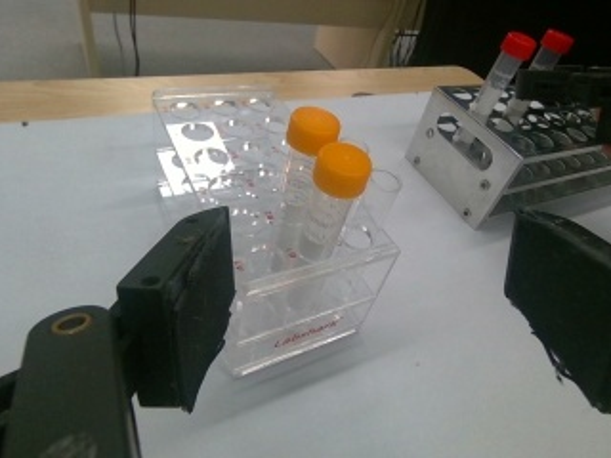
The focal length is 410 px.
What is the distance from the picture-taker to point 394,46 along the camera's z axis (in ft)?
5.921

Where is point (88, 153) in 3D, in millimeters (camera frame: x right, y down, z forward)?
(-158, -55, 308)

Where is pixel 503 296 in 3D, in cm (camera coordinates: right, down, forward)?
(13.9, 4.8, 28.4)

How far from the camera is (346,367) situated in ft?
0.739

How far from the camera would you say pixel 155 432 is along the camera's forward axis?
18.7cm

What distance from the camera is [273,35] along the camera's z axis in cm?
234.3

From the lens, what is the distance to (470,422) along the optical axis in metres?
0.215

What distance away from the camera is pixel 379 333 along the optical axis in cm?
24.5

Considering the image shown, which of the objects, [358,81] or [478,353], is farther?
[358,81]

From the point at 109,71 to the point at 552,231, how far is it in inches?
74.94

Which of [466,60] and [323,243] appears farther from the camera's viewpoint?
[466,60]

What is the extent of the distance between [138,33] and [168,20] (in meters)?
0.258

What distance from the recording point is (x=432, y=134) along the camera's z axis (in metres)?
0.351

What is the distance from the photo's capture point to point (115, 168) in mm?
302

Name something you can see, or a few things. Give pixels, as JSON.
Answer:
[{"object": "clear rack", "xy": [304, 315]}]

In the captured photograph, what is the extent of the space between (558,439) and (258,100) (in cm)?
26.4

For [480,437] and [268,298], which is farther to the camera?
[480,437]

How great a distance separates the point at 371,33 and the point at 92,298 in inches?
73.05
